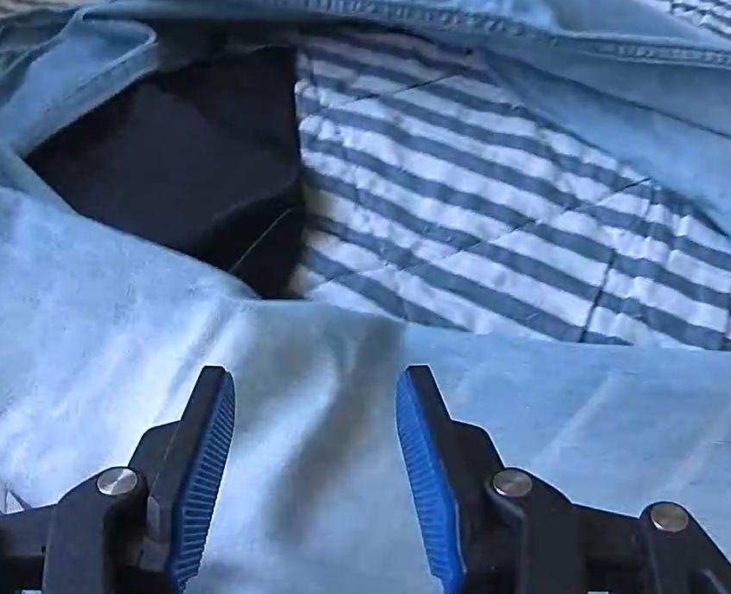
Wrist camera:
Input: depth of the surface at (89,136)
In cm, please. A rough figure will do.
Output: 25
Input: Tell me how far it is between the surface at (523,2) and the surface at (208,176). In cm, please. A rough figure will do.
Output: 17
Input: Find the depth of the surface at (156,87). In cm, please. A rough figure will do.
Output: 26
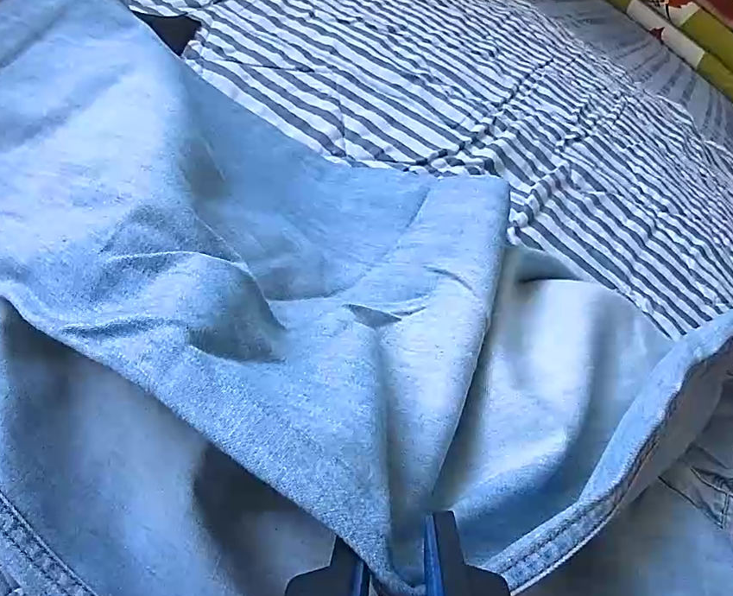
Input: depth of the surface at (503,44)
In cm, please. A rough figure will do.
Output: 56
Input: Tell me how far it is between the surface at (719,14) and the surface at (605,130). In cm, please. A rough figure will do.
Output: 108
Input: Find the depth of the surface at (719,14). In cm, please. A rough figure will do.
Output: 106
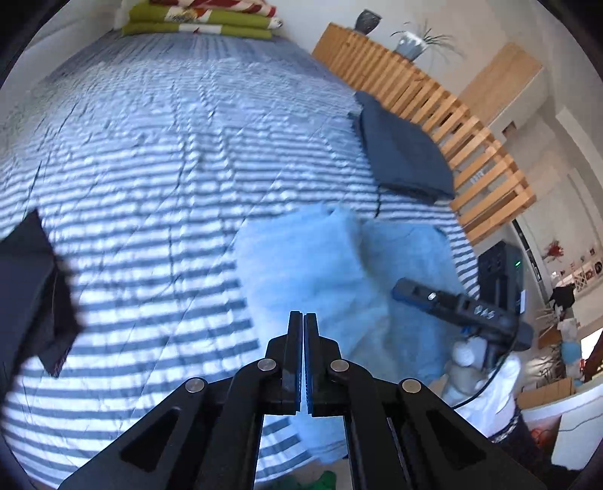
Input: depth of the surface at (461,171)
In cm, please. A rough figure will do.
Output: 58
Input: Tell me how far it is between the surface at (146,207) and the surface at (336,171). In cm, please. A rough figure will do.
Output: 33
Input: Find the depth of the surface at (106,235). In cm, please. A rough figure will do.
Output: 21
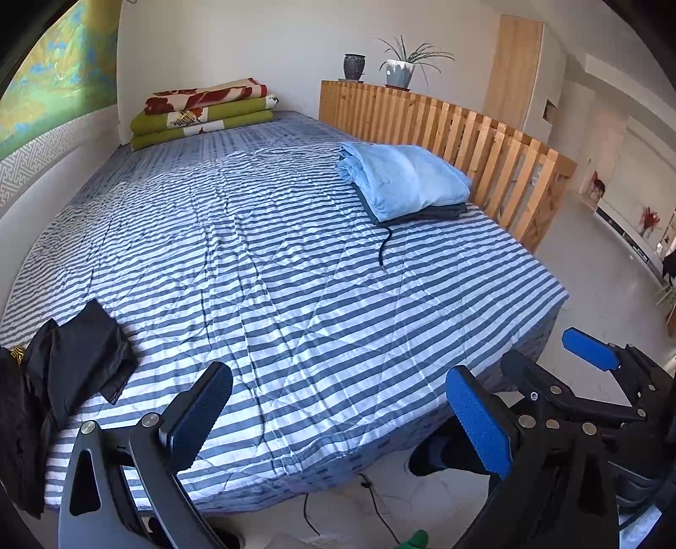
Input: depth of the surface at (185,149)
In cm, please. A rough figure will do.
Output: 104
Input: Tell me how far it is between the surface at (322,168) and the surface at (387,399). In cm, please. A rough figure will do.
Output: 77
Input: Find the depth of the surface at (237,210). In cm, please. A rough figure will do.
Output: 61
